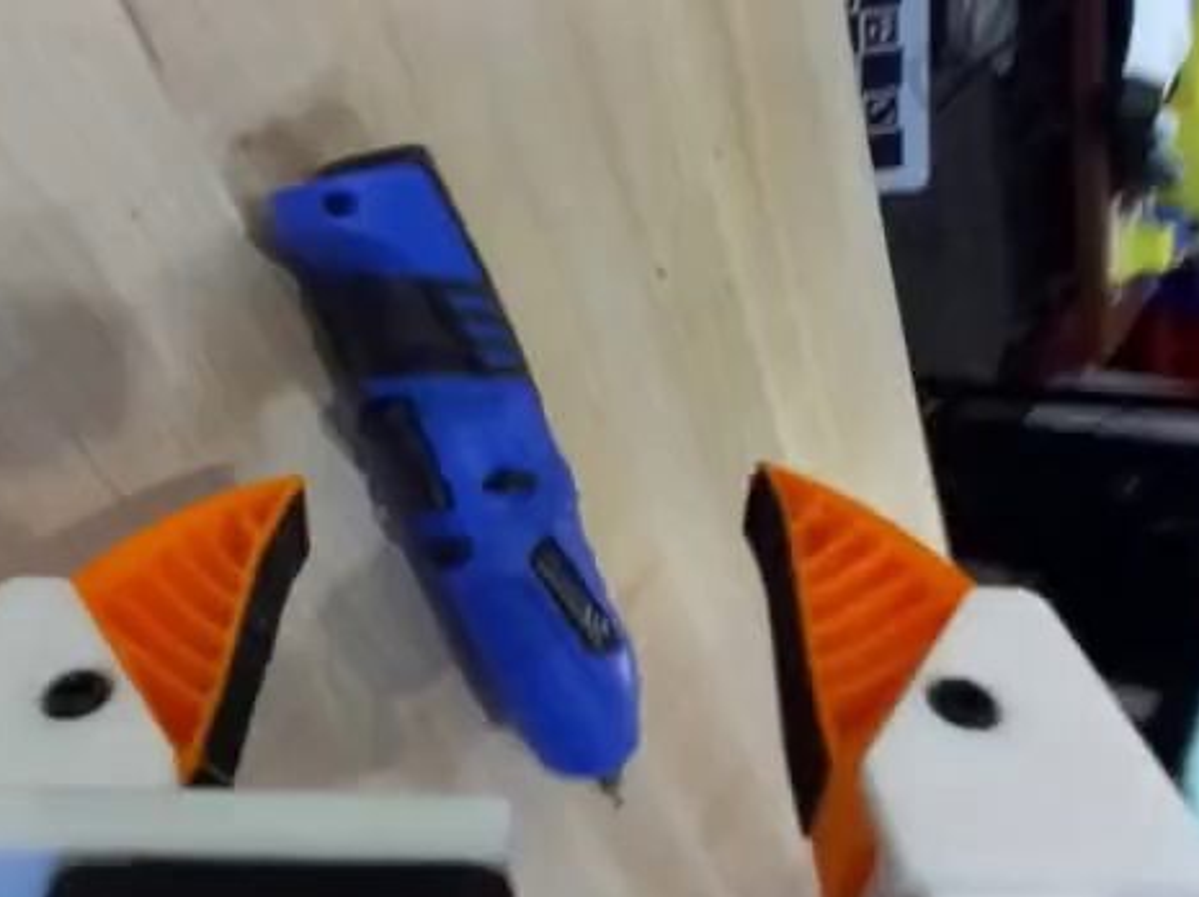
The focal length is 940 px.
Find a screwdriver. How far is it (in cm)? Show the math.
Position in the image: (460, 452)
Endpoints: (380, 511), (552, 441)
Size in the image = sqrt((552 - 380)^2 + (511 - 441)^2) = 186 px
Physical size ≈ 5.1 cm
Depth = focal length * physical size / size in the image = 940 * 5.1 / 186 = 25.8 cm
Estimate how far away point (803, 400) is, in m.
0.440
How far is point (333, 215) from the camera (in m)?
0.213
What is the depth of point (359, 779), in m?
0.272
